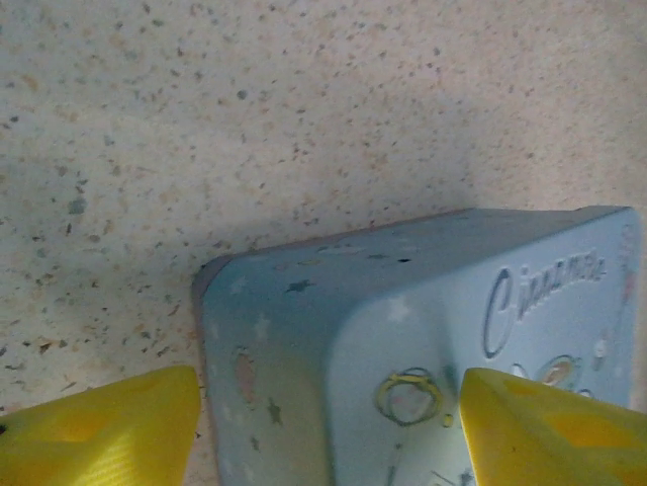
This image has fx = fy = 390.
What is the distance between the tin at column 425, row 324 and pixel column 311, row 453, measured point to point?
35 mm.

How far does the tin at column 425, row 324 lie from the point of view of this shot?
84 mm.

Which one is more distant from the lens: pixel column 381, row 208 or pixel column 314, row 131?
Pixel column 381, row 208.

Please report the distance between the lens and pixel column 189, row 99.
124 mm.

